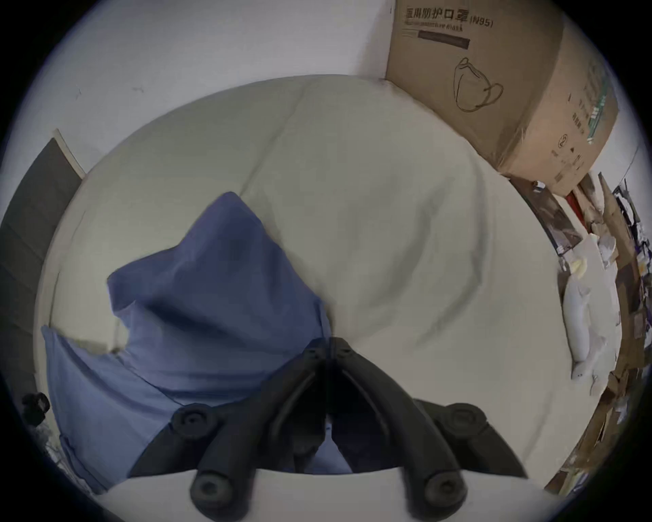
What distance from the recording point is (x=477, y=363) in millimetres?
104

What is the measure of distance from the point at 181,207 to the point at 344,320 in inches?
7.82

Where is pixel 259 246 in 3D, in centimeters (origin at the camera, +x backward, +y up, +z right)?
(-14.3, 1.2, -5.1)

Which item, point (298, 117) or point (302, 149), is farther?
point (298, 117)

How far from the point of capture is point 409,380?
103 millimetres

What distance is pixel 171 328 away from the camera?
0.114 metres

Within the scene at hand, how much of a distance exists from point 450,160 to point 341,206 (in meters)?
0.197

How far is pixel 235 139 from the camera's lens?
0.731ft

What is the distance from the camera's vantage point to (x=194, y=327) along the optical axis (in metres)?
0.118

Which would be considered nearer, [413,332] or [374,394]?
[374,394]

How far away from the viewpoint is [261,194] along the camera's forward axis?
6.64 inches

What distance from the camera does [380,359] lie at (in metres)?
0.110

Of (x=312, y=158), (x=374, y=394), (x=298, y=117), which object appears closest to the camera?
(x=374, y=394)

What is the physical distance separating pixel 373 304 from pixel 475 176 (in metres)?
0.247

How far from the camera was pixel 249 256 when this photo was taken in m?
0.141

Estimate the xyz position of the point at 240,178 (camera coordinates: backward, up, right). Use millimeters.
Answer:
(-181, 89, -90)

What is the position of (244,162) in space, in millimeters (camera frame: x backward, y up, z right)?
(-194, 116, -95)

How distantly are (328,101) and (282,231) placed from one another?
1.060 feet

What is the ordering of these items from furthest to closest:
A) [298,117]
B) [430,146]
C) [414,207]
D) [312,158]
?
[298,117]
[430,146]
[312,158]
[414,207]

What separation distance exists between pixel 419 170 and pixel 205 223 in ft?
0.767

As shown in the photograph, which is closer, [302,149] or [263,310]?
[263,310]

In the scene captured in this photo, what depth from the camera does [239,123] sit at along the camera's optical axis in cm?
25.1

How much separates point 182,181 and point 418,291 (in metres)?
0.282
